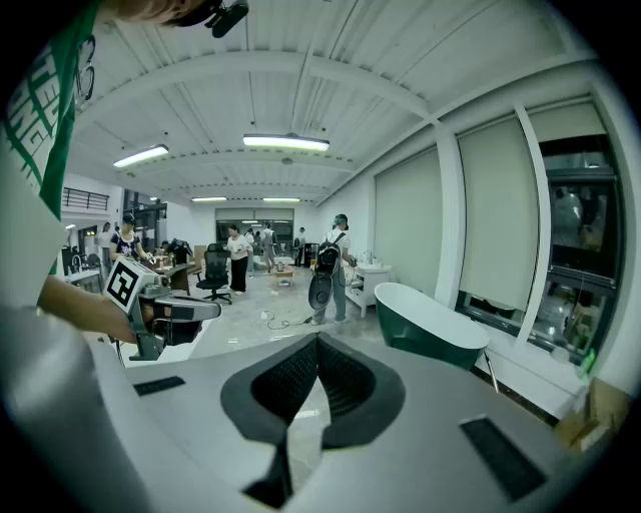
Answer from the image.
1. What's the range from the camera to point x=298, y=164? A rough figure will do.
Around 261 centimeters.
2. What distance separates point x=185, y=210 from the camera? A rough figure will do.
Close to 448 centimeters.
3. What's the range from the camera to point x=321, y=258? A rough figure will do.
Estimated at 185 centimeters.
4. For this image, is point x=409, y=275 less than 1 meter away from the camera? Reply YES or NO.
NO
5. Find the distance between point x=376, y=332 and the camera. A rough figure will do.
It's about 186 centimeters away.
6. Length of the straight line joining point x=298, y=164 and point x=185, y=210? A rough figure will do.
I'd say 511 centimeters.
